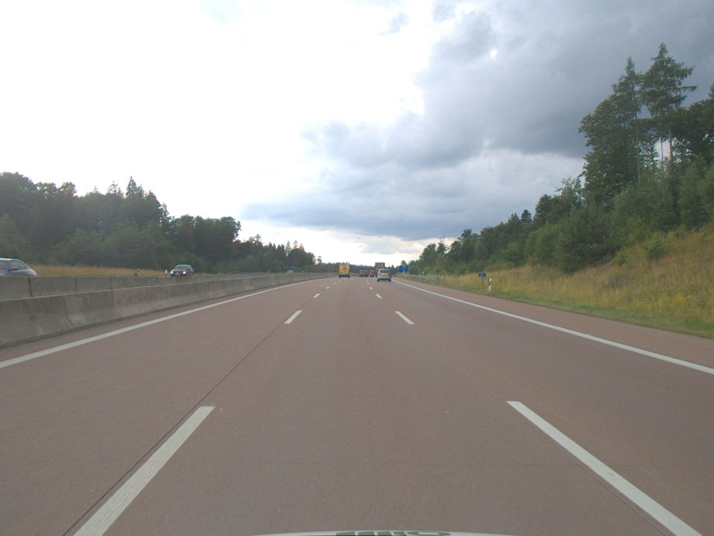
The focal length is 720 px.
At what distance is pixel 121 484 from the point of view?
5053 mm

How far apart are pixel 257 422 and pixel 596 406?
12.5 feet

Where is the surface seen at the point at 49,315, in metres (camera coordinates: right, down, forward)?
(-6.61, 0.96, 15.47)

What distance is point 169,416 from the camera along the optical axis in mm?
7348

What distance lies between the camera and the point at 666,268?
110ft

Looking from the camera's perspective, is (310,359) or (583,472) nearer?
(583,472)

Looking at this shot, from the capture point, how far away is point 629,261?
38544 millimetres

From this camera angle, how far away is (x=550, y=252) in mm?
54344

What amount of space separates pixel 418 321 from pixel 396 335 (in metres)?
4.47

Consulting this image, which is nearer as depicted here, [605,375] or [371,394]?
[371,394]

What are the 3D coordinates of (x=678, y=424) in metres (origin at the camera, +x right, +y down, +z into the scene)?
(3.25, 1.50, 7.29)

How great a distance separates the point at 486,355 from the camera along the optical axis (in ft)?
42.2

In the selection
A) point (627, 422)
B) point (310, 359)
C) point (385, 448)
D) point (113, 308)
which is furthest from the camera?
point (113, 308)

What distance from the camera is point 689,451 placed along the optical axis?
6.17 m

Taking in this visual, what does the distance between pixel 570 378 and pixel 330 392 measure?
355cm

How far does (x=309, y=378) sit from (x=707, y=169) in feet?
166

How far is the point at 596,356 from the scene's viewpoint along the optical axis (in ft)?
43.0

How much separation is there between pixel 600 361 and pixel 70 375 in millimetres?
8422

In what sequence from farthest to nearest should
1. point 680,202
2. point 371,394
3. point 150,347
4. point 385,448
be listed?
point 680,202 > point 150,347 > point 371,394 > point 385,448

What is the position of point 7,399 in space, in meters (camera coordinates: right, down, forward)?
(-3.98, 1.43, 8.20)

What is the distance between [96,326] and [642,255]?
27.7 meters

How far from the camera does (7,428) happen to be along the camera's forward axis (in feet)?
22.3
